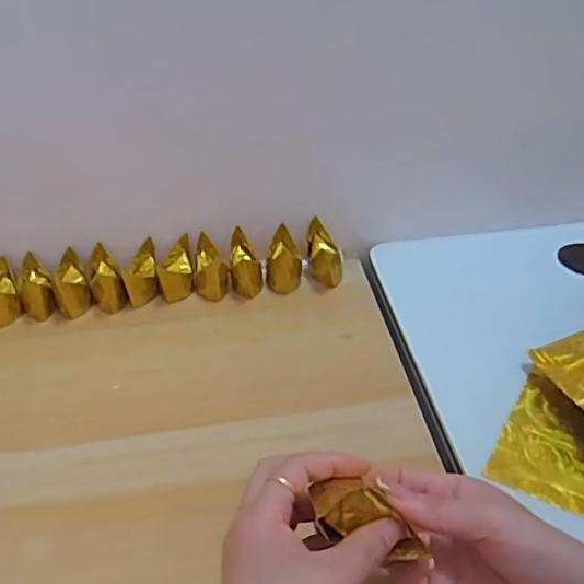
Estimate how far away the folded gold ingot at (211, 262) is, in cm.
59.2
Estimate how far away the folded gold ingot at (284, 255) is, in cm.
59.3
